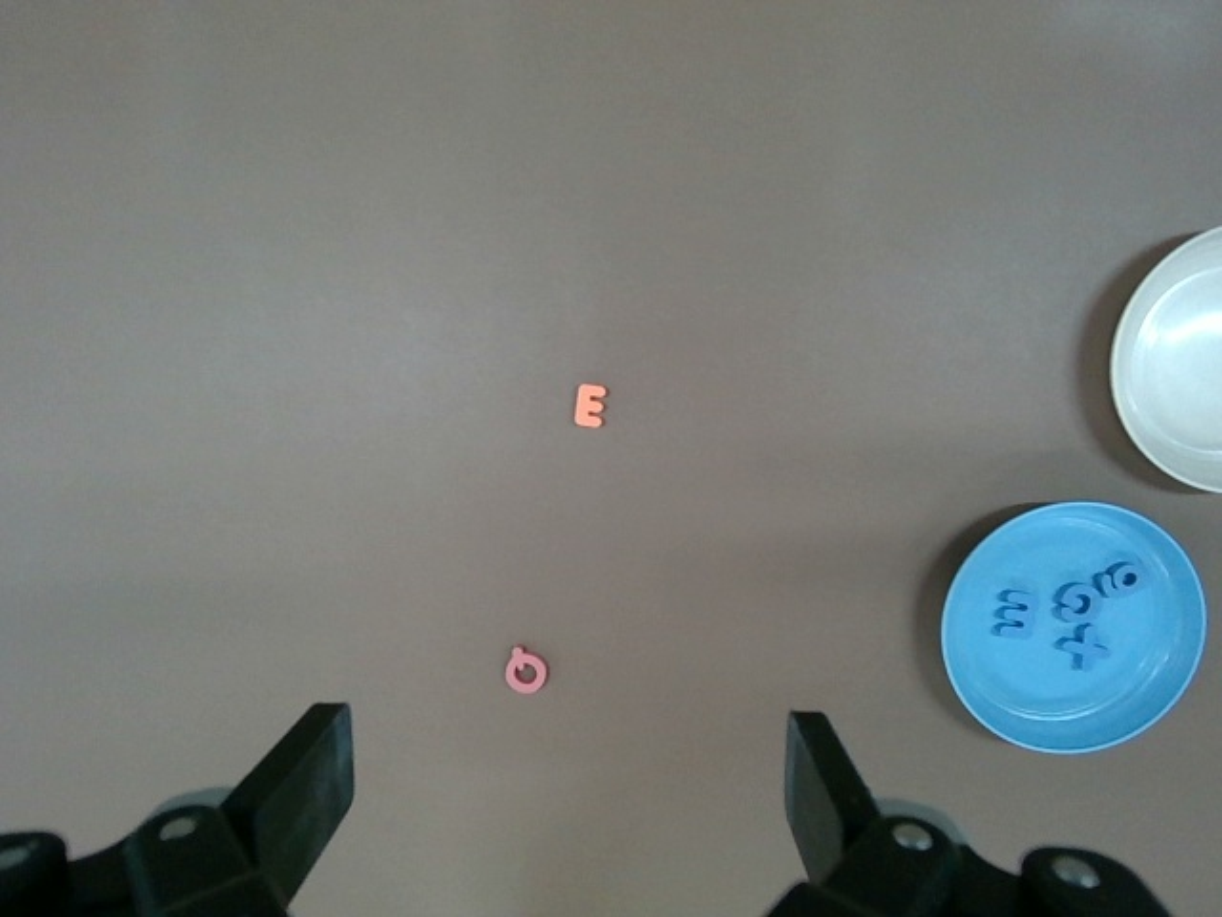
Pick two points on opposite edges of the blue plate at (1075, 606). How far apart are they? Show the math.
Actual span ≈ 19.4 cm
Edge pixels: (1074, 503), (1074, 751)
Apparent span = 751 - 503 = 248 px
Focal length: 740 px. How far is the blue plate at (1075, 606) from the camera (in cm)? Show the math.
Distance from the camera = focal length × actual span / apparent span = 740 × 19.4 / 248 = 57.9 cm
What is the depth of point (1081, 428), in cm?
56.5
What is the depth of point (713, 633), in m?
0.592
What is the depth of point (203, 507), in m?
0.596
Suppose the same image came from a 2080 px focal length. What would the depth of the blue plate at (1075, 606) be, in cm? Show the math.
Distance from the camera = focal length × actual span / apparent span = 2080 × 19.4 / 248 = 162.7 cm
